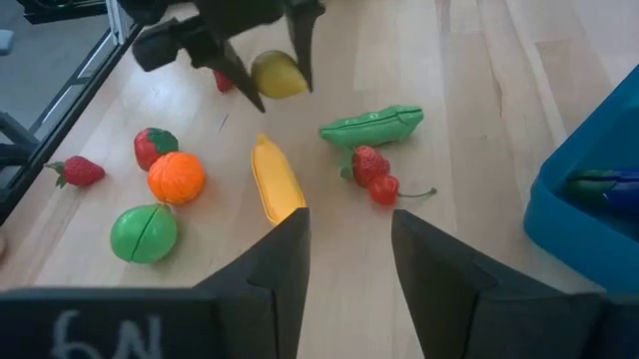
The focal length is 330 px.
Prompt: If a scanner read this picture from top to bottom, which of the green fruit located at (x=145, y=225) or the green pea pod located at (x=373, y=129) would get scanned last?
Response: the green fruit

Prompt: If the green pea pod located at (x=373, y=129) were nudged slightly leftward in the image, would it get farther sideways from the green fruit located at (x=145, y=225)?
Response: no

Prompt: Which side edge of the image is the green pea pod located at (x=373, y=129) not nearer to than the green fruit located at (x=145, y=225), right or left?
Response: left

Prompt: If your eyes travel down the frame, which of the green pea pod located at (x=373, y=129) or the green fruit located at (x=145, y=225) is the final one they meet?
Response: the green fruit

